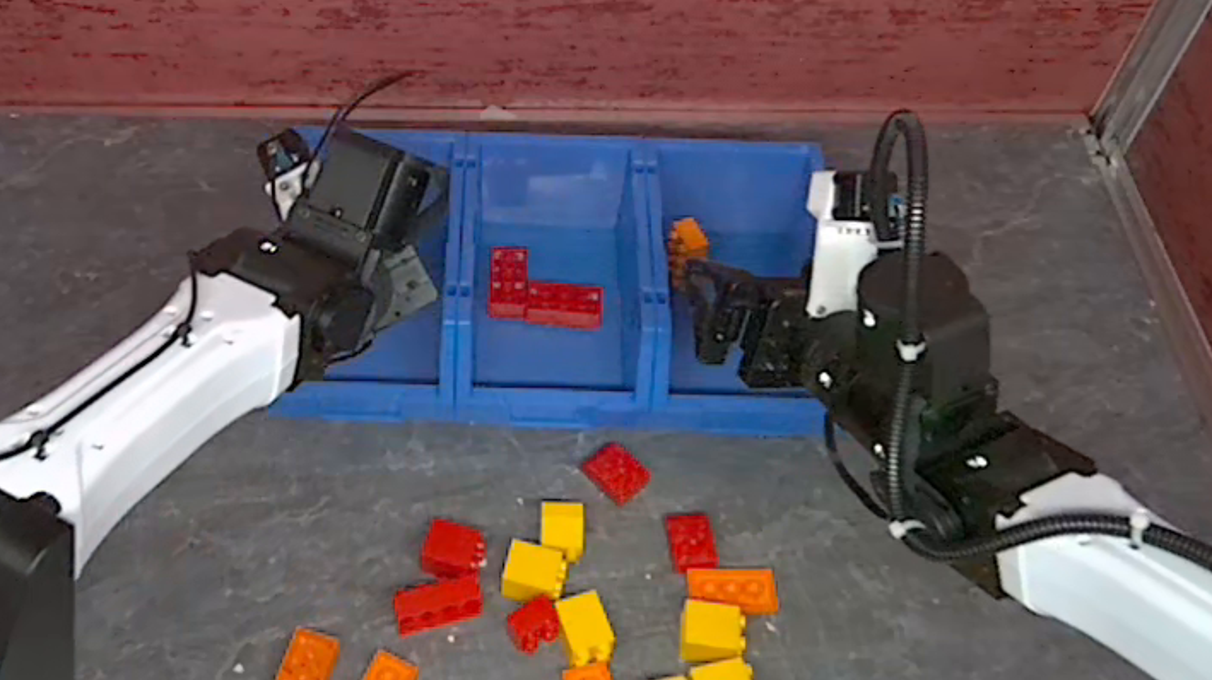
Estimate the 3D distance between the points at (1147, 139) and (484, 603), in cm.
82.4
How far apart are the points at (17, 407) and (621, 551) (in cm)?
51.1
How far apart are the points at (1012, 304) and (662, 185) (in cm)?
34.4
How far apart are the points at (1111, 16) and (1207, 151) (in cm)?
15.2
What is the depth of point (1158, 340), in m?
1.085
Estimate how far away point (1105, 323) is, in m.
1.093
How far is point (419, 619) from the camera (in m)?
0.900
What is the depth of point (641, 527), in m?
0.966
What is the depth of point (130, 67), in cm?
123.8
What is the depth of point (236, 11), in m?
1.170
